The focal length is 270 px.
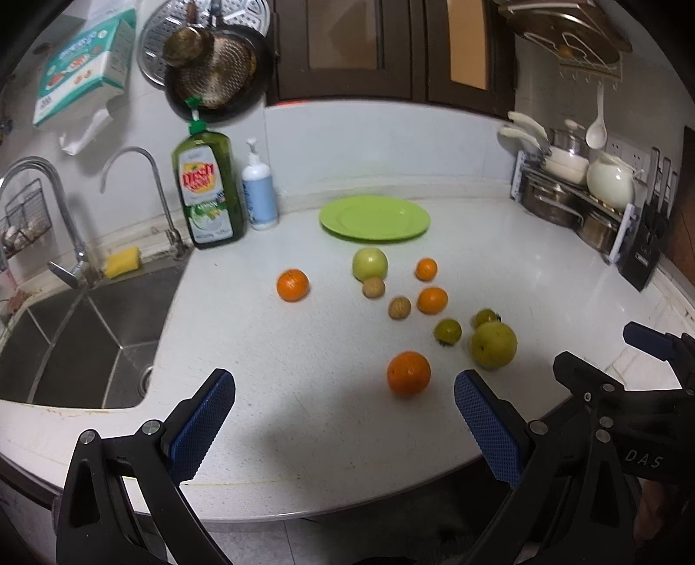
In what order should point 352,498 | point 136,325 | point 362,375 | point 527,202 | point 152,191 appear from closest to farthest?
point 352,498 < point 362,375 < point 152,191 < point 136,325 < point 527,202

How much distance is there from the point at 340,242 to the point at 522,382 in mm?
357

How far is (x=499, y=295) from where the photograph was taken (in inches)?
13.35

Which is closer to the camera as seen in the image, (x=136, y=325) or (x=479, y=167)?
(x=136, y=325)

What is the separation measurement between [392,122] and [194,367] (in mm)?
616

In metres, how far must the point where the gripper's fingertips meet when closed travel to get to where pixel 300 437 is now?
0.118

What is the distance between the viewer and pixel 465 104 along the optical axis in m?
0.568

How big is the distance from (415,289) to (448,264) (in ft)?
0.298

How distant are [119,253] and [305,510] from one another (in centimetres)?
64.5

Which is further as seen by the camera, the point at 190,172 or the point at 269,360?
the point at 190,172

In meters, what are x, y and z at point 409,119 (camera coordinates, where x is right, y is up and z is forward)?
(0.156, 0.417, 0.521)

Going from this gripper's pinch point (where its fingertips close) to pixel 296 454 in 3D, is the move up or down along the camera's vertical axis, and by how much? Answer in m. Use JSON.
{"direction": "down", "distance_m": 0.097}

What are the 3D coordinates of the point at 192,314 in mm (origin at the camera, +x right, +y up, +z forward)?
(-210, -27, 325)

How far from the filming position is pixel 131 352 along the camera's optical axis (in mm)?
523

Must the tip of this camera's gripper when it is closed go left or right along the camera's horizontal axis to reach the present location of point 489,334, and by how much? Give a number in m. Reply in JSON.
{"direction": "right", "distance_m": 0.142}

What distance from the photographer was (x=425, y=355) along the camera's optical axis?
0.879 feet

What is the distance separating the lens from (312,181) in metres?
0.571

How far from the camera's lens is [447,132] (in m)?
0.558

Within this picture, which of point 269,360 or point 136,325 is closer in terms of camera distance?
point 269,360

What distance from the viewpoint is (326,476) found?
17.4 centimetres

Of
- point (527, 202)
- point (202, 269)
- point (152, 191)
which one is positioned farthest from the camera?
point (527, 202)

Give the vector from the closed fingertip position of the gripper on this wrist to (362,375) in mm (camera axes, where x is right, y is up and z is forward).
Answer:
(18, -44, 121)

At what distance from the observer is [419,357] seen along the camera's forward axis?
222 millimetres

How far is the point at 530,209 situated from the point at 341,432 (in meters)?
0.784

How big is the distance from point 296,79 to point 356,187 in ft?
1.020

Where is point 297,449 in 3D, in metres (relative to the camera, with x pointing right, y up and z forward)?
(-0.039, -0.128, 0.193)

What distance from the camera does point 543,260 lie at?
41.7cm
